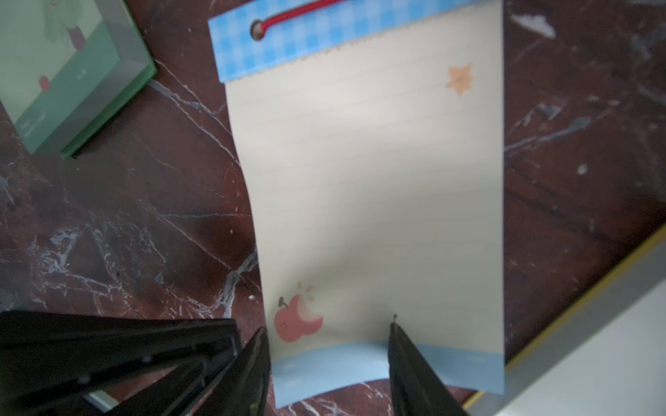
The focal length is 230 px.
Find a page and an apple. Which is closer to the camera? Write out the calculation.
Page: pixel (368, 130), depth ≈ 8.1 cm
Apple: pixel (297, 322), depth ≈ 10.1 cm
Depths: 8.1 < 10.1
Closer to the camera: page
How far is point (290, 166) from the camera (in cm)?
9.2
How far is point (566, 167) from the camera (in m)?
0.080
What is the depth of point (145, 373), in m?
0.082
